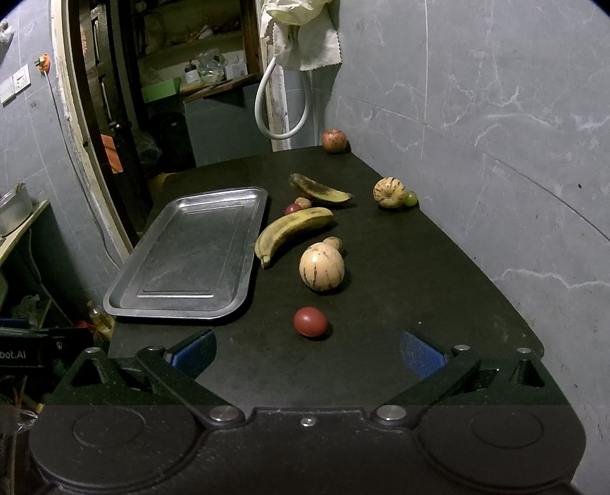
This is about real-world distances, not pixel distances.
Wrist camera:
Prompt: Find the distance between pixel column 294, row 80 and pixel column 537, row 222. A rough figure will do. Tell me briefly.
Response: Close to 32 inches.

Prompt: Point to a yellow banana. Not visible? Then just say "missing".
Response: column 292, row 231

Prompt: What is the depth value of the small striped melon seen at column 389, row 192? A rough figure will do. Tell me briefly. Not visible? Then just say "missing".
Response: 16 inches.

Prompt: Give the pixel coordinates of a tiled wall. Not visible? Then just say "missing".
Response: column 496, row 133

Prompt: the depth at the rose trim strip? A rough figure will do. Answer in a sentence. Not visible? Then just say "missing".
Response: missing

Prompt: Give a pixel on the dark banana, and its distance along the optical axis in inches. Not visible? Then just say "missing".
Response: column 319, row 189, 17 inches

